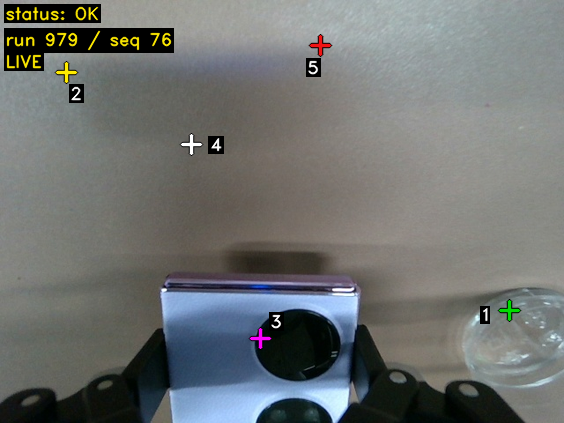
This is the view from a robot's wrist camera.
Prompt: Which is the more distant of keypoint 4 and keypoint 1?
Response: keypoint 1

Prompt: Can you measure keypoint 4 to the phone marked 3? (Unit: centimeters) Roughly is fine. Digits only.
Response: 8

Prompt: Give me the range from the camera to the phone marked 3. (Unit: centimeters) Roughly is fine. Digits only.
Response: 13

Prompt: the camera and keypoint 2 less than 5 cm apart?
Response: No

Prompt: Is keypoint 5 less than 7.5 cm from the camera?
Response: No

